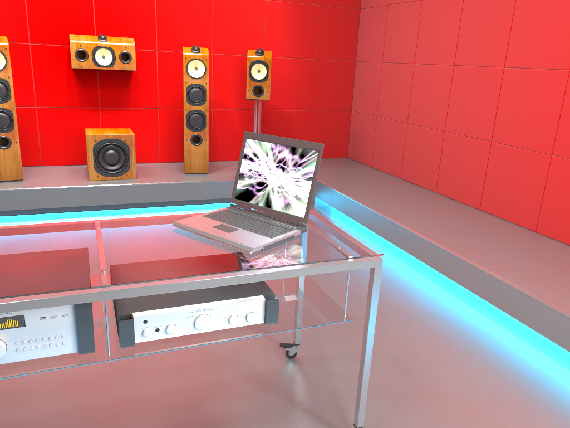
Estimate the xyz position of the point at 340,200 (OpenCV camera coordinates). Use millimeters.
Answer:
(441, -103, 3896)

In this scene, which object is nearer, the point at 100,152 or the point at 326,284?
the point at 326,284

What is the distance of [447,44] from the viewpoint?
3.81m

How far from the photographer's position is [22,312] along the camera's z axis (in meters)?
1.16

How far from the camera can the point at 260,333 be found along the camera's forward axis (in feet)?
4.58

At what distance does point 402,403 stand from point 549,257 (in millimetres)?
1435

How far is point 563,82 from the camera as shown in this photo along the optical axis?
115 inches

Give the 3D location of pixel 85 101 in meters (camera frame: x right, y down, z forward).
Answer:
(-1.71, -0.97, 4.24)

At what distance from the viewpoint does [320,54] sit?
4911 millimetres

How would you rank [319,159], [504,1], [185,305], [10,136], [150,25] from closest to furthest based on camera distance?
[185,305] < [319,159] < [504,1] < [10,136] < [150,25]

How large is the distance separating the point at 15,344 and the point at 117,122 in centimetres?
351

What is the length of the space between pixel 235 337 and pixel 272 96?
12.4ft

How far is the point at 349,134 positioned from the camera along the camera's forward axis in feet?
17.4

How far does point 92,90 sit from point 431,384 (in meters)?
3.62

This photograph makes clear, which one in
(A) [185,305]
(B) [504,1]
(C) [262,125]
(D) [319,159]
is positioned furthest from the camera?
(C) [262,125]

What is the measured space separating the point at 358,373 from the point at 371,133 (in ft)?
10.6

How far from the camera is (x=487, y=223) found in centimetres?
331

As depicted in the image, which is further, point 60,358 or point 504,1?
point 504,1

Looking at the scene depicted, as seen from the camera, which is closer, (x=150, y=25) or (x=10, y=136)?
(x=10, y=136)

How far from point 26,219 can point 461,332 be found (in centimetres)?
309

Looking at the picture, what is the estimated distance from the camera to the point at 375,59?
15.5 ft

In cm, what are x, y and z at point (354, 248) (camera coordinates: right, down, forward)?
(21, 10, 149)

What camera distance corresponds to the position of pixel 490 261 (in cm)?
265
